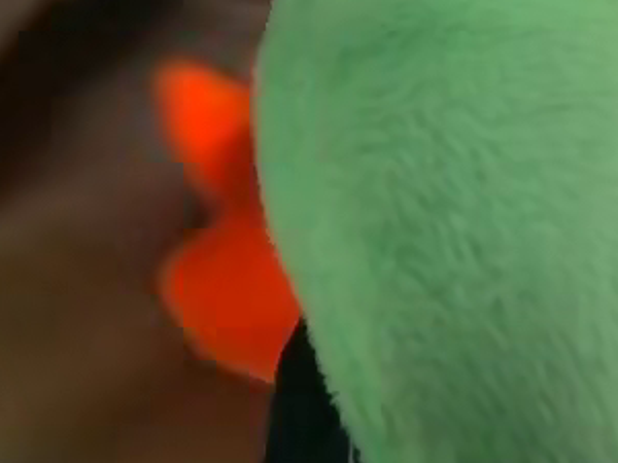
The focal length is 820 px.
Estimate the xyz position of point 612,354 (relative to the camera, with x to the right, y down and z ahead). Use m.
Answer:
(0.021, 0.009, 0.056)

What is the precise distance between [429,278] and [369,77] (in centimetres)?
1.5

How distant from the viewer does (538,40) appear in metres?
0.057

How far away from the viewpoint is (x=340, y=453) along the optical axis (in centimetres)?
6.4

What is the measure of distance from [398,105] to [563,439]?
0.085 feet

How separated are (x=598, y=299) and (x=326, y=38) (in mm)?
28

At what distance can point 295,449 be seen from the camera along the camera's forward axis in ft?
0.215

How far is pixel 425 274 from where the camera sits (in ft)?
0.192

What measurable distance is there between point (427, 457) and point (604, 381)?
0.014 metres

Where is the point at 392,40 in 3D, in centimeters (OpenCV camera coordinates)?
(0.6, -1.4, 5.9)

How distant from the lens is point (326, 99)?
6.1 cm

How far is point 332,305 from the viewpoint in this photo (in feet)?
0.208

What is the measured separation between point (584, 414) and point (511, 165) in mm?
18

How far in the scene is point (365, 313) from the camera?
0.061 meters

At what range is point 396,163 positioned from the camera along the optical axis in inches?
2.30

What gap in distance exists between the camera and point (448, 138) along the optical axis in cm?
5.7

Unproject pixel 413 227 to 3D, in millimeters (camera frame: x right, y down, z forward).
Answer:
(7, 0, 59)
